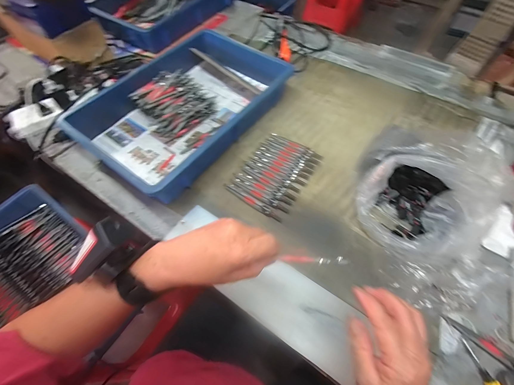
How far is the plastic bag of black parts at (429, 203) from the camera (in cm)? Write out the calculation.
Endpoints: (355, 202), (502, 202)
Physical size ≈ 25.1 cm
Size in pixels = 502 - 355 = 147 px
Focal length ≈ 230 px
Distance from the camera = focal length · physical size / size in pixels = 230 · 25.1 / 147 = 39.3 cm
